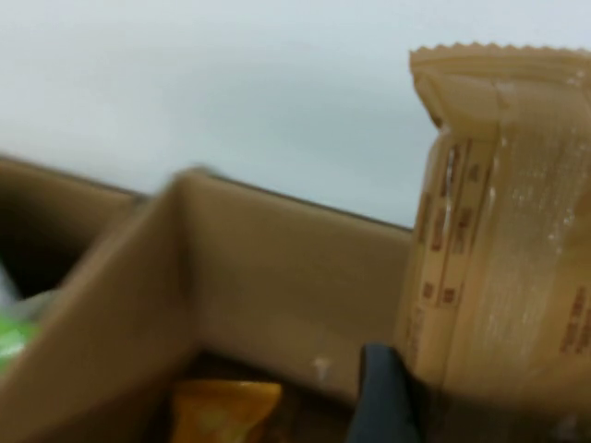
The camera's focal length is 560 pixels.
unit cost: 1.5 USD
From the camera's point of view, which is nearer: the packet at (503, 239) or the surface at (361, 113)? Format: JSON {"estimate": "packet at (503, 239)"}
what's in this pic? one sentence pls A close-up of a tan, shiny sealed packet on the right, with blurry cardboard boxes behind it.
How far away does the surface at (46, 115) sit from the point where this was shot? I need it in cm. Format: JSON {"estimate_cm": 31.2}
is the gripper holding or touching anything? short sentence It appears to be holding a tan packet with a crimped top edge.
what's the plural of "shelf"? shelves
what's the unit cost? 1.5 USD
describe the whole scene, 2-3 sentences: A tan plastic packet with a zigzag top edge and dark printing fills the right side, next to a dark gripper finger. Behind it are out-of-focus brown cardboard boxes, with an orange-yellow item in one and something green at the left edge. The background above is a plain pale surface.
